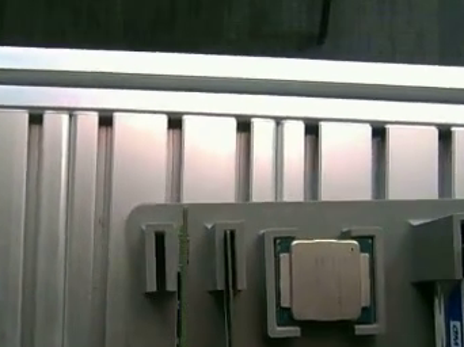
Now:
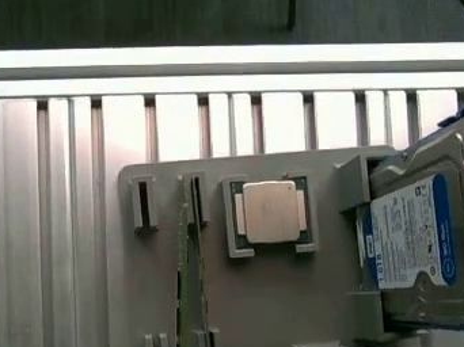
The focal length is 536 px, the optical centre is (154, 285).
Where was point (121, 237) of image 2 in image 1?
[126, 297]
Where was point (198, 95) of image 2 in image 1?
[238, 119]
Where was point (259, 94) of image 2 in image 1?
[317, 122]
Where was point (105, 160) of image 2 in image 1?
[112, 194]
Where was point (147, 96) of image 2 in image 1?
[172, 116]
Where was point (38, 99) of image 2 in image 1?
[31, 111]
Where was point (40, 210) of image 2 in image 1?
[24, 255]
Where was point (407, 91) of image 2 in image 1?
out of view
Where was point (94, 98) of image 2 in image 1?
[103, 114]
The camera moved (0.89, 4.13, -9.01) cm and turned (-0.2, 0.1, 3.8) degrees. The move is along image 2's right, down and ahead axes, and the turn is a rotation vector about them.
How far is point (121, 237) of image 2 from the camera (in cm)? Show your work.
In image 1: (126, 297)
Lens distortion: small
With the camera's turn undone = (126, 297) rotated by (0.2, -0.1, -3.8) degrees = (126, 297)
Parallax in y = 297 - 237 = 60 px
Pixels from centre = 297 - 285 = 12 px
Depth = (focal length * move down - pixels from centre * move ahead) / parallax = (536 * 4.13 - 12 * (-9.01)) / 60 = (2213.68 - (-108.12)) / 60 = 2321.8 / 60 = 38.7 cm
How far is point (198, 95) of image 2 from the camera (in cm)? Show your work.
In image 1: (238, 119)
Lens distortion: small
With the camera's turn undone = (238, 119) rotated by (0.2, -0.1, -3.8) degrees = (226, 112)
Parallax in x = 226 - 198 = 28 px
Pixels from centre = 226 - 154 = 72 px
Depth = (focal length * move right - pixels from centre * move ahead) / parallax = (536 * 0.89 - 72 * (-9.01)) / 28 = (477.04 - (-648.72)) / 28 = 1125.76 / 28 = 40.2 cm
